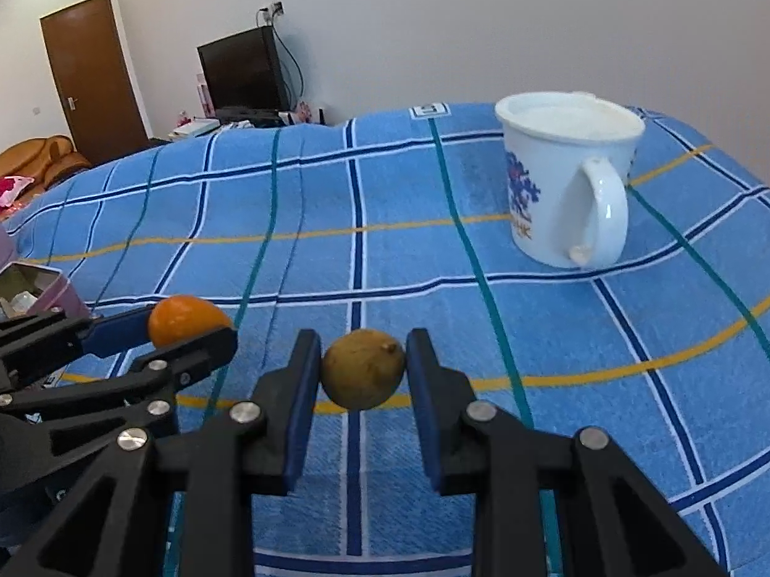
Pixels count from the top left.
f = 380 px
### Mirror the photo across its vertical centre line. From the brown fruit at (362, 367), which way is the white mug now, right or left?
Options: left | right
left

### Copying the photo's arrangement of the orange at (180, 317) and the white mug onto a shelf, which side would the orange at (180, 317) occupy, right or left?
Options: right | left
left

### If I'm facing the camera, should I look to my left or right of the orange at (180, 317) to find the brown fruit at (362, 367)?
Options: right | left
left

